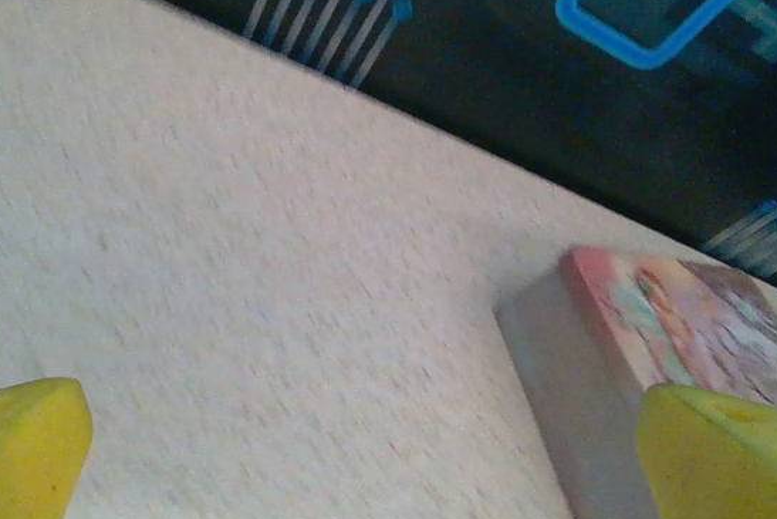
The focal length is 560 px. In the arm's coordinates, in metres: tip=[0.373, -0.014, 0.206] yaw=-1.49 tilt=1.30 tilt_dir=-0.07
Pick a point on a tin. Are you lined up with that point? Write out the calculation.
Tin: pixel (638, 364)
Going straight down, the gripper lands: below the picture
Offset right in the picture ≈ 0.244 m
Offset up in the picture ≈ 0.127 m
Picture right, in the arm's axes = (cos(yaw), sin(yaw)) = (cos(-1.49), sin(-1.49)) = (0.081, -0.997)
Picture up, in the arm's axes = (-sin(yaw), cos(yaw)) = (0.997, 0.081)
Move = offset right × picture right + offset up × picture up = 0.244 × (0.081, -0.997) + 0.127 × (0.997, 0.081) = (0.146, -0.233) m
Goal = tip + move = (0.373, -0.014) + (0.146, -0.233) = (0.519, -0.247) m
Distance to move = √(0.146² + (-0.233)²) = 0.275 m
Lined up (within 0.02 m)? 0.275 ≥ 0.02, so no
